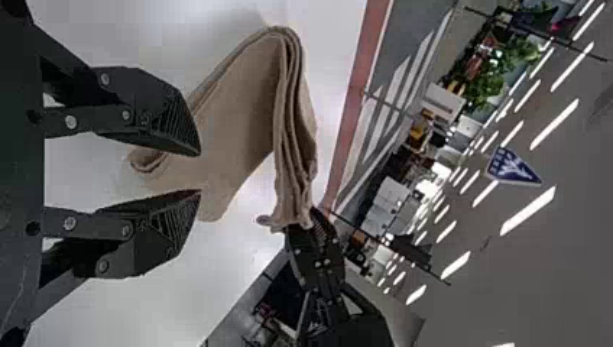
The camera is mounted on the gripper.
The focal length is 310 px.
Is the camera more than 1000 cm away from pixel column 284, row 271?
no
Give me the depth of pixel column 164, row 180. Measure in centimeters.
32.0 cm
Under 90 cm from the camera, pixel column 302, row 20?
yes
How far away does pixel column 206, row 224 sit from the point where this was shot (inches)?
17.6 in
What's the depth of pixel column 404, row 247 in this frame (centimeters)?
508.7 cm
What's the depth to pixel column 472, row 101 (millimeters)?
9611 mm
